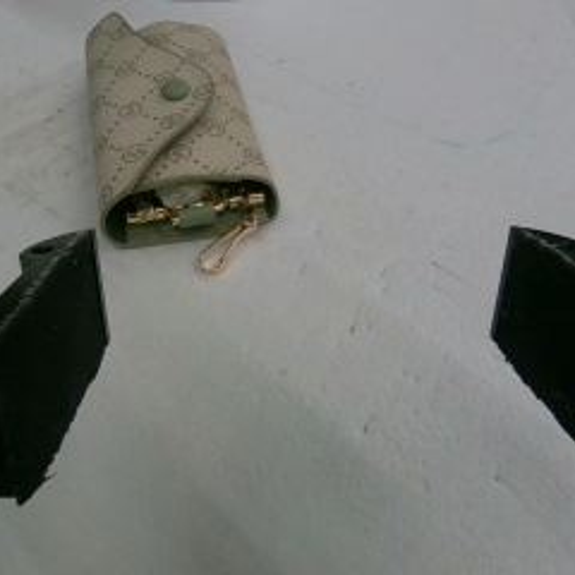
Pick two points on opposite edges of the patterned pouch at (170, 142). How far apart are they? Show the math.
Real span ≈ 5.6 cm
Opposite edges: (94, 150), (251, 135)
Span in the image = √((251 − 94)² + (150 − 135)²) = 158 px
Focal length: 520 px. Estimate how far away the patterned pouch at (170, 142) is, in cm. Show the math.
Distance from the camera = focal length × real span ÷ span in the image = 520 × 5.6 ÷ 158 = 18.4 cm
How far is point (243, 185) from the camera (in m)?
0.184
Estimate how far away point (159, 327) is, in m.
0.164
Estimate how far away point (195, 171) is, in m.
0.171
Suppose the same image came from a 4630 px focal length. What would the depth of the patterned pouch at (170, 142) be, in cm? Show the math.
Distance from the camera = focal length × real span ÷ span in the image = 4630 × 5.6 ÷ 158 = 164.1 cm
